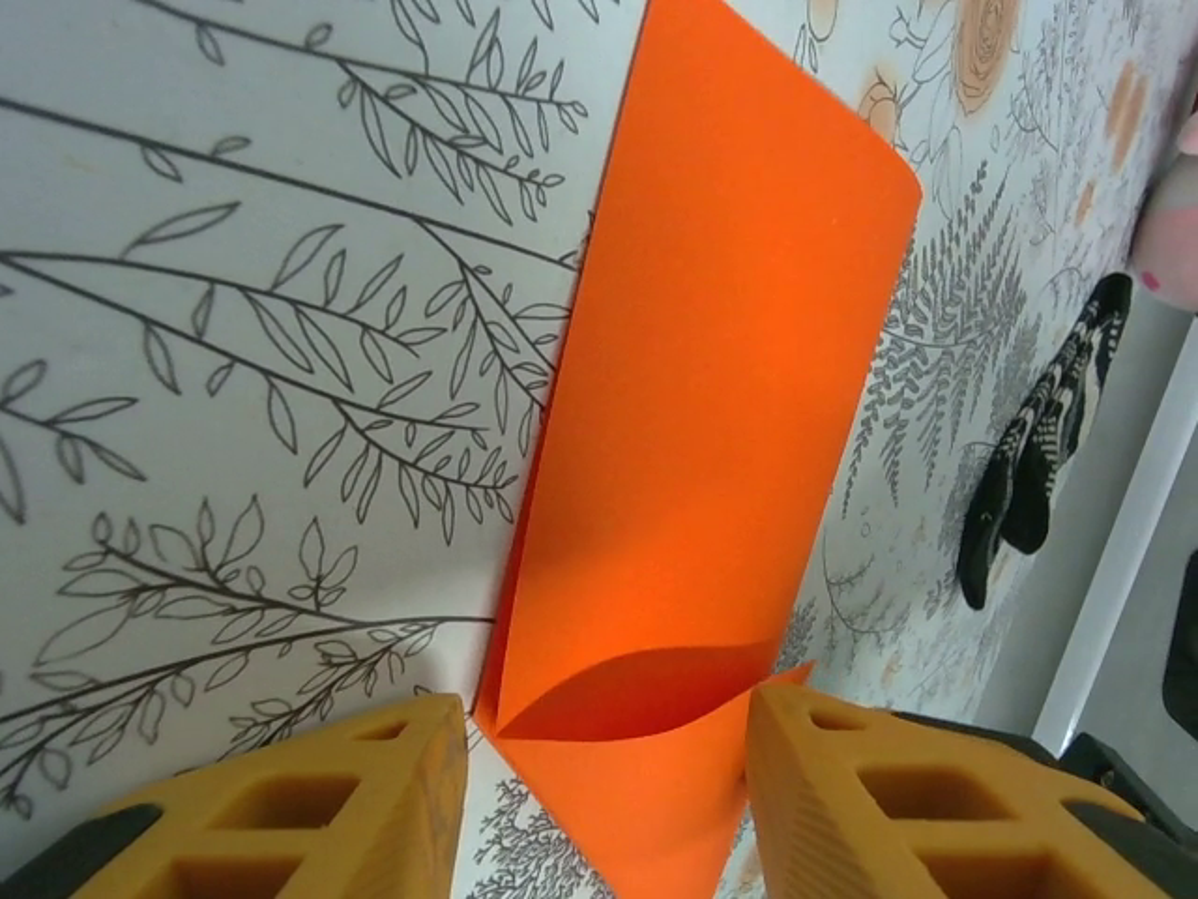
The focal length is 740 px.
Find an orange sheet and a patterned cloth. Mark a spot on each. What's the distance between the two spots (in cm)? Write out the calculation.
Orange sheet: pixel (755, 220), depth ≈ 11.2 cm
Patterned cloth: pixel (292, 225), depth ≈ 6.3 cm
Difference across the image ≈ 5.3 cm
Depth difference = 11.2 - 6.3 = 4.9 cm
Distance = √(difference across the image² + depth difference²) = √(5.3² + 4.9²) = 7.2 cm
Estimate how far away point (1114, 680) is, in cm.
59.9
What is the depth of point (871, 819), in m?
0.061
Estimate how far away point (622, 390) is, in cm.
10.2
